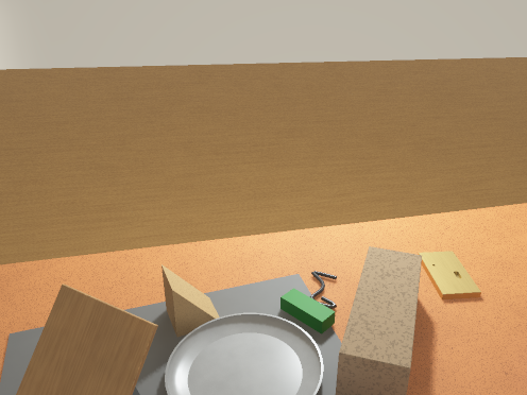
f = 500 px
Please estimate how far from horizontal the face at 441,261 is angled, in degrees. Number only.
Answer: 0
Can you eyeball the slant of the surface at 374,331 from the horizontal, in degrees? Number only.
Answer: 0
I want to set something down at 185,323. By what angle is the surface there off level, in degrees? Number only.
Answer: 90
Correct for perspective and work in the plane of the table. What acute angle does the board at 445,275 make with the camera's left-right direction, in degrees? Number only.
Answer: 87
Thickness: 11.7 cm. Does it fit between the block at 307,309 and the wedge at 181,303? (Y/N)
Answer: N
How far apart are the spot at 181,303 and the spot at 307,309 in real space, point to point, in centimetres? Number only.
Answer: 16.3
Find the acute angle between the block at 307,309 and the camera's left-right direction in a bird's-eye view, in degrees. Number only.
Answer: 45
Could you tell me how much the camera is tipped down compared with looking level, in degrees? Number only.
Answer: 28
